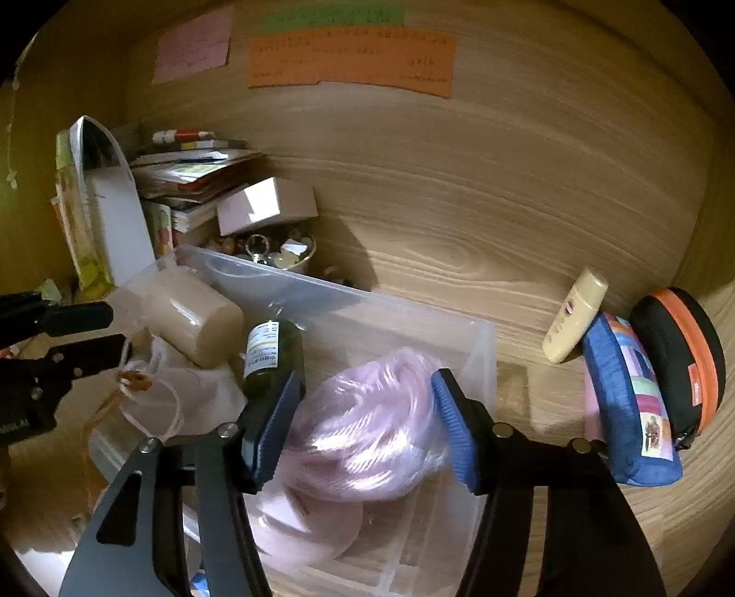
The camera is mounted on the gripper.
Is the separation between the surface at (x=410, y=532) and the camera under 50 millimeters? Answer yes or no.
No.
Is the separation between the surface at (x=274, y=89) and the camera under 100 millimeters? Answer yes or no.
No.
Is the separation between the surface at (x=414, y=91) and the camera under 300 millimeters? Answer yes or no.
Yes.
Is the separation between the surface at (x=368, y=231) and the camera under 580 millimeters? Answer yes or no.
Yes.
